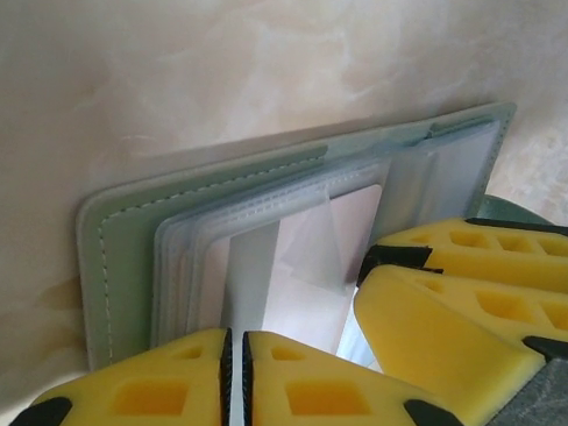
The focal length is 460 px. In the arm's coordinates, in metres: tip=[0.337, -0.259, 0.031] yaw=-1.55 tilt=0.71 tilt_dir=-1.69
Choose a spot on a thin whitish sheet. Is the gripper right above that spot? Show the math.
Thin whitish sheet: pixel (251, 274)
Going straight down, the gripper lands at: (220, 334)
Gap right in the image: about 0.008 m
Gap up in the image: about 0.013 m
Image right, in the arm's axes = (cos(yaw), sin(yaw)) = (cos(-1.55), sin(-1.55)) = (0.021, -1.000)
Image up, in the arm's axes = (-sin(yaw), cos(yaw)) = (1.000, 0.021)
Move = gap right * image right + gap up * image up = 0.008 * (0.021, -1.000) + 0.013 * (1.000, 0.021) = (0.013, -0.008) m
Goal = tip + move = (0.337, -0.259) + (0.013, -0.008) = (0.350, -0.267) m
Distance to move = sqrt(0.013^2 + (-0.008)^2) = 0.015 m
Lined up (within 0.02 m)? 0.015 < 0.02, so yes
